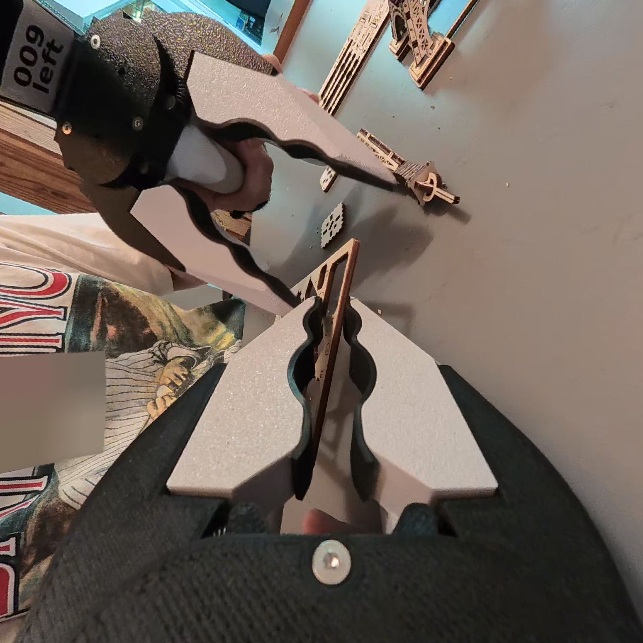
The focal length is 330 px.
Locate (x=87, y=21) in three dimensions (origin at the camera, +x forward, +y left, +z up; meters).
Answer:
(3.864, 2.563, 3.288)

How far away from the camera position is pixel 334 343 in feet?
0.424

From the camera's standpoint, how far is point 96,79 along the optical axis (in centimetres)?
16.1

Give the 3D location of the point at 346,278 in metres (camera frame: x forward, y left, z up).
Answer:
(0.128, -0.010, 0.016)

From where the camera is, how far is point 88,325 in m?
0.313

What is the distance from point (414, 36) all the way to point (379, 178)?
12.0cm

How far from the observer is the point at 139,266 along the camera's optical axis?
391mm

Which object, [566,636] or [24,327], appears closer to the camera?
[566,636]

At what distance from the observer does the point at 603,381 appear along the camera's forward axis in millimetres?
81

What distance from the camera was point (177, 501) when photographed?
0.201 ft

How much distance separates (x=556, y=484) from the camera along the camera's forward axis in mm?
62

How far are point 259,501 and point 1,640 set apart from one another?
0.995ft

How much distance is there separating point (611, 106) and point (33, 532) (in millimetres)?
381

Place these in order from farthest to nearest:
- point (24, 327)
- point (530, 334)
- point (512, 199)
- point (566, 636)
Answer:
point (24, 327) > point (512, 199) > point (530, 334) > point (566, 636)

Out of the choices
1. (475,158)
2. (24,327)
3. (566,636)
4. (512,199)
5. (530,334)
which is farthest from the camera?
(24,327)

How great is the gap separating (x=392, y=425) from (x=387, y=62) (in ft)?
0.949

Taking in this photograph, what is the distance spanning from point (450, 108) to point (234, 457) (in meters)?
0.190

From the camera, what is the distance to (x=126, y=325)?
336 mm

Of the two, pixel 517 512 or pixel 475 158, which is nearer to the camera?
pixel 517 512

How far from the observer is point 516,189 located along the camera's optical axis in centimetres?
12.2

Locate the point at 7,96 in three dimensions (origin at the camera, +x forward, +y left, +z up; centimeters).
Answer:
(14.6, 13.0, 9.3)

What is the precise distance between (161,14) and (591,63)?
17.2 cm
